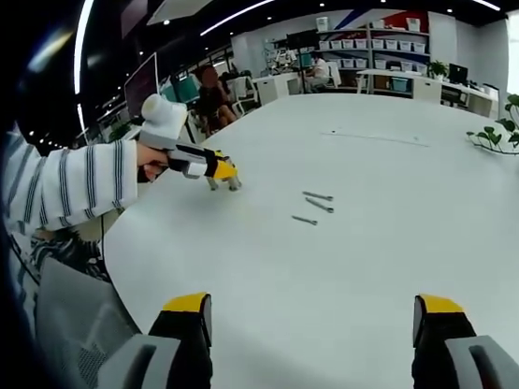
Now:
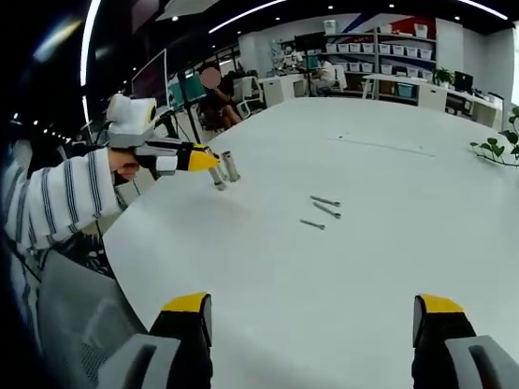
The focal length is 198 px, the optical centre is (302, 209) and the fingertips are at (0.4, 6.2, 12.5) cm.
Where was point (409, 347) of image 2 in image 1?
[409, 346]
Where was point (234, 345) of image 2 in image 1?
[234, 344]
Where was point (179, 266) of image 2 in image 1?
[175, 268]
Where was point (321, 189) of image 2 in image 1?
[314, 184]
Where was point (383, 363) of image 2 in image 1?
[382, 360]
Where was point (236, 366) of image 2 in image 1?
[236, 365]
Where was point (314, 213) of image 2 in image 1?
[306, 209]
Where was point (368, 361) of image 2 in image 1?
[366, 359]
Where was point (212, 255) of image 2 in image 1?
[207, 255]
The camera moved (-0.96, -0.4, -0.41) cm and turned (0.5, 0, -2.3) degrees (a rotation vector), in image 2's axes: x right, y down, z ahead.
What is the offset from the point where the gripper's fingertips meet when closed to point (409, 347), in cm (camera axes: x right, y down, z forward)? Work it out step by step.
Same point in image 1: (409, 346)
Lens distortion: too large to triangulate
Estimated depth ~ 14.3 cm
Right of the camera ~ 10.9 cm
Down from the camera ~ 14.0 cm
Offset = (right, down, depth) - fingertips = (10.9, 14.0, 14.3) - (0.4, 6.2, 12.5) = (10.5, 7.8, 1.8) cm
Between the fingers? no
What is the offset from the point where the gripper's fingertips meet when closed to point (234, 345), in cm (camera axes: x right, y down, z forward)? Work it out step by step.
Same point in image 1: (234, 344)
Lens distortion: too large to triangulate
Estimated depth ~ 16.7 cm
Right of the camera ~ -7.3 cm
Down from the camera ~ 14.6 cm
Offset = (right, down, depth) - fingertips = (-7.3, 14.6, 16.7) - (0.4, 6.2, 12.5) = (-7.7, 8.4, 4.2) cm
Between the fingers? no
